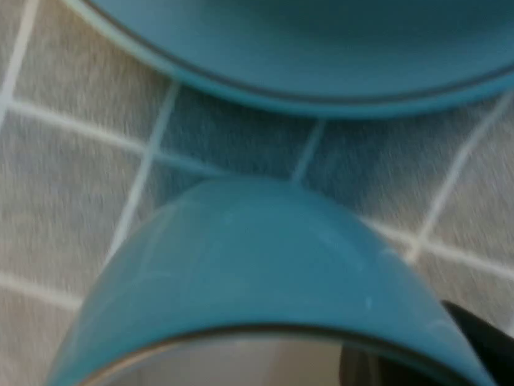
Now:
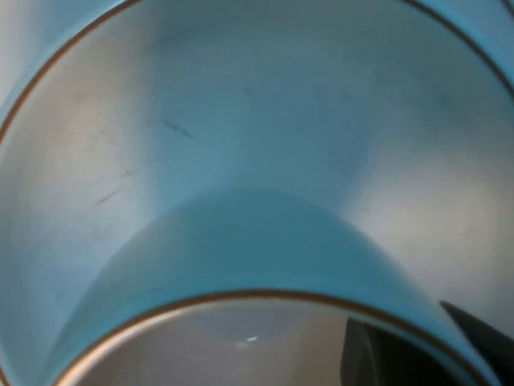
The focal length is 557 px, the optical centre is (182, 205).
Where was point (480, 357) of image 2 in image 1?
on the gripper
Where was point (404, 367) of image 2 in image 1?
on the gripper
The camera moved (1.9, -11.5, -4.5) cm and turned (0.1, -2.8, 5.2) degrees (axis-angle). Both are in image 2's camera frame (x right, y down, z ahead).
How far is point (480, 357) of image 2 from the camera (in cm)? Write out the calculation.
Same point in image 1: it moves with the camera, so can't triangulate
Estimated depth ≈ 9.4 cm
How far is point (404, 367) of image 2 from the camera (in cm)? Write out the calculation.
Same point in image 1: it moves with the camera, so can't triangulate
Estimated depth ≈ 9.2 cm
